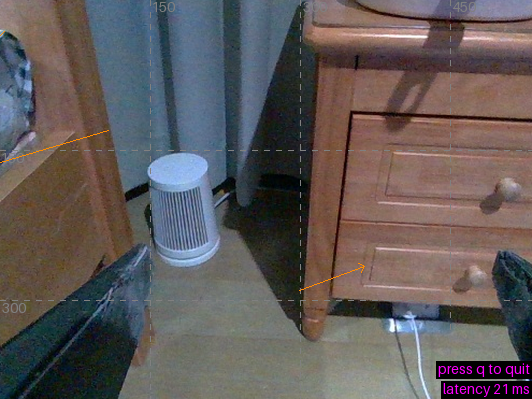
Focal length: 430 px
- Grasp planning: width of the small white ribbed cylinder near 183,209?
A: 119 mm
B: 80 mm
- A
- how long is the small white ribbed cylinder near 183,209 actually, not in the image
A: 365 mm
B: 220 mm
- B
